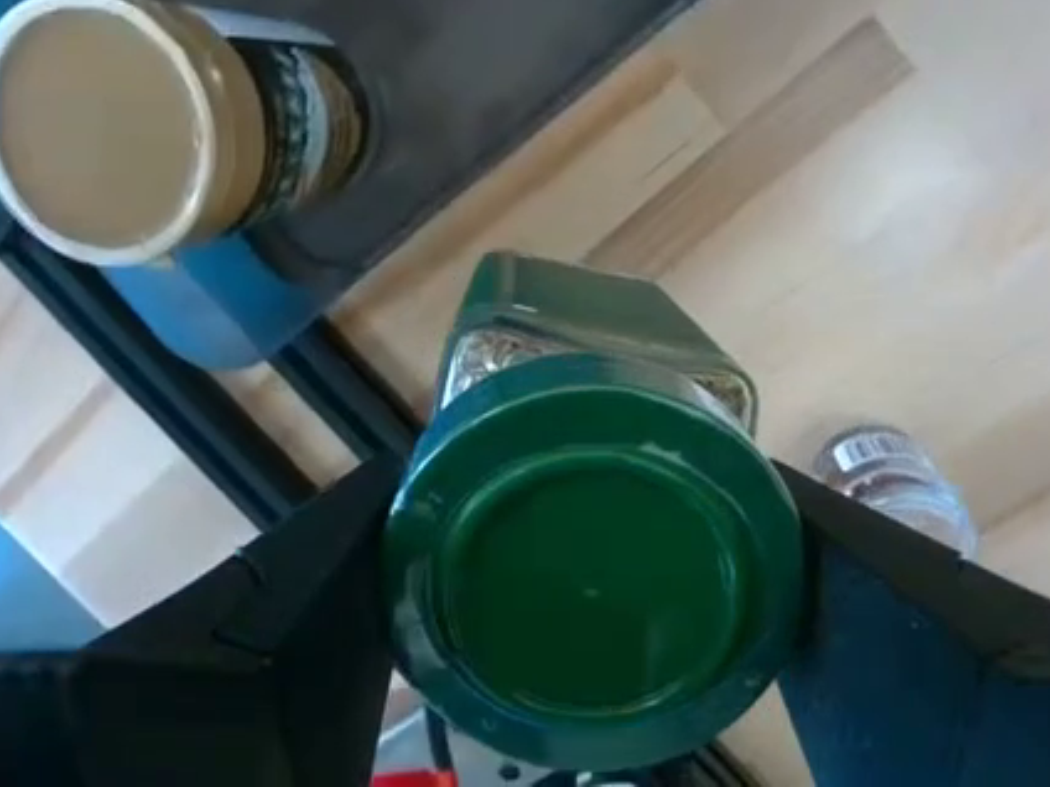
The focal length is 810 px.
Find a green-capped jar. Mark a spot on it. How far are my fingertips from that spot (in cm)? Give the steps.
Where the fingertips would meet: at (574, 491), depth: about 11.0 cm
Green-capped jar: at (595, 545), depth: about 8.0 cm
Forward = object depth - fingertip depth = 8.0 - 11.0 = -3.0 cm
Right of the fingertips: about -0.1 cm
Down from the fingertips: about 0.0 cm
Total distance = sqrt(forward^2 + right^2 + down^2) = sqrt((-3.0)^2 + (-0.1)^2 + 0.0^2) = 3.0 cm
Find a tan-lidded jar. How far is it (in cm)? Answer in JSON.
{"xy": [137, 124], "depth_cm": 17.7}
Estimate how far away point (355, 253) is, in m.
0.286
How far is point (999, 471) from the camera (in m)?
0.273
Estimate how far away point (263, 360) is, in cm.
30.1
